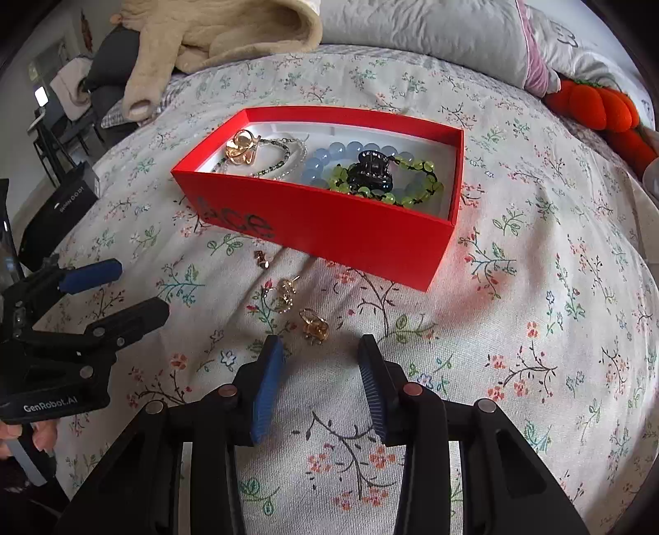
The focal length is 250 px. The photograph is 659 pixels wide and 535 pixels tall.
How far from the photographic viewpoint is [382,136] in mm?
148

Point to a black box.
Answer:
(61, 205)

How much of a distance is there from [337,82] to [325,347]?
0.402 metres

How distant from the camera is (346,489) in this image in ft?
0.271

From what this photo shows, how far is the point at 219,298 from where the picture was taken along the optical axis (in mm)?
151

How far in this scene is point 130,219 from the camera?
19.5 centimetres

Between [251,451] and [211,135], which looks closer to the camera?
[251,451]

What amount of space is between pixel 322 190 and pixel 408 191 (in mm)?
44

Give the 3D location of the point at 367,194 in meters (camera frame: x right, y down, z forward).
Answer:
(0.020, -0.038, 0.109)

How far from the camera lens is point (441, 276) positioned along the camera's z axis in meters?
0.139

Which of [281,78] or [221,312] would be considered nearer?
[221,312]

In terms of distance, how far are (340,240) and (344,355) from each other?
5.9cm

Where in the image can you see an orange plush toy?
(597, 107)

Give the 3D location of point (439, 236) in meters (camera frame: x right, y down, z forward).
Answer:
(0.048, -0.017, 0.095)

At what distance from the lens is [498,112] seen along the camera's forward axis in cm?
24.4

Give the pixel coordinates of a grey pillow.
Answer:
(433,37)

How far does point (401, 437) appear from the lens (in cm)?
5.7

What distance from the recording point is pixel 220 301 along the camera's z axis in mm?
150

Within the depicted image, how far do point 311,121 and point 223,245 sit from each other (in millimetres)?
116

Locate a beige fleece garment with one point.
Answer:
[214,32]

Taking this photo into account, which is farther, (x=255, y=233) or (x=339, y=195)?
(x=255, y=233)
